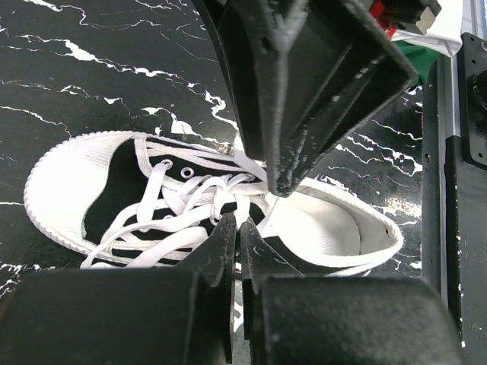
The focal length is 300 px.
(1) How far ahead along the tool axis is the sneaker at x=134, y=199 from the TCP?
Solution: 3.2 cm
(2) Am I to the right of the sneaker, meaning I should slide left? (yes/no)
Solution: yes
